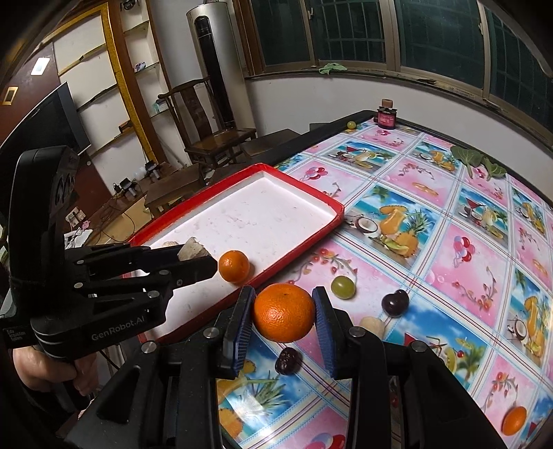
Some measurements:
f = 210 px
The real-world width of the green grape at 343,287 is close to three centimetres.
Between the small orange at 234,266 and the dark wrinkled date at 288,361, the nearer to the camera turns out to be the dark wrinkled date.
The picture puts the dark plum at 395,303 at a depth of eighteen centimetres.
As far as I can tell, the green grape at 343,287 is twenty-one centimetres from the camera.
